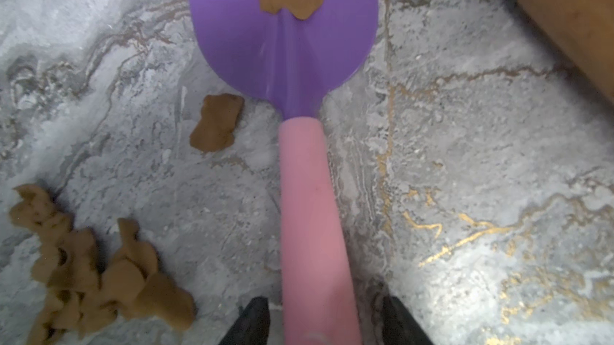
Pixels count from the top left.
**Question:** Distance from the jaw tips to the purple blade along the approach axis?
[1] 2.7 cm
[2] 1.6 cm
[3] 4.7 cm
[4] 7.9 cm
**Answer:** 3

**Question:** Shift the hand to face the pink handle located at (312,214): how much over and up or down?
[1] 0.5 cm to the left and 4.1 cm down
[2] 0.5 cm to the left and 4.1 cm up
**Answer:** 2

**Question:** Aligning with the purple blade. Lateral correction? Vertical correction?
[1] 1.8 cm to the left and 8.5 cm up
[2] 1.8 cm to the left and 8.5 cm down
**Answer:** 1

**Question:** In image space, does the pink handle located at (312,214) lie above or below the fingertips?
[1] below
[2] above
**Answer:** 2

